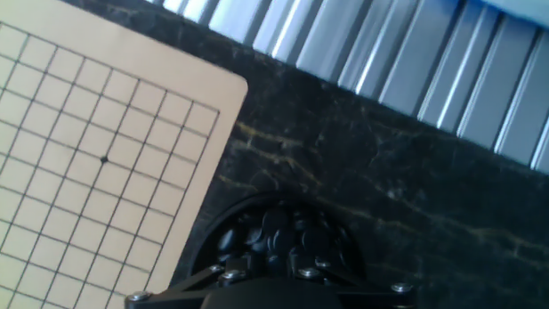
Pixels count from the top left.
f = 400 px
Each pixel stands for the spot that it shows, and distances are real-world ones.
The Euclidean distance from point (303, 58) to point (544, 161) measures 24.2 cm.
From where the picture was taken, point (456, 256) is about 35.7 cm away.
In camera coordinates, point (451, 28) has a depth of 36.5 cm.
Relative to the camera, point (181, 176) sits at a depth of 33.1 cm.
From the viewpoint of this photo, point (545, 148) is 37.1 cm away.
